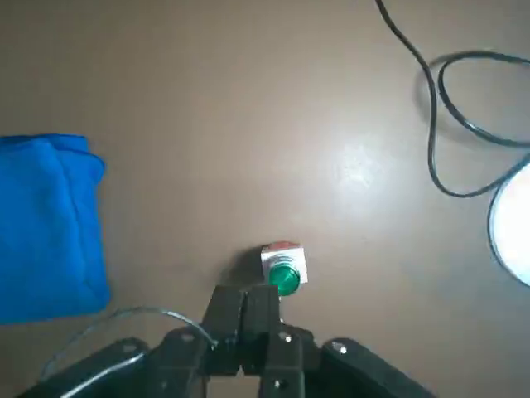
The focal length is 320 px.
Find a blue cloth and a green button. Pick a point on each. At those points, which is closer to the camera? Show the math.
Blue cloth: pixel (52, 264), depth ≈ 29.9 cm
Green button: pixel (284, 275), depth ≈ 24.2 cm
Comparison: 24.2 < 29.9
Answer: green button
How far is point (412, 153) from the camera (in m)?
0.306
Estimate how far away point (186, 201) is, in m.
0.318
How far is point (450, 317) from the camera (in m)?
0.321
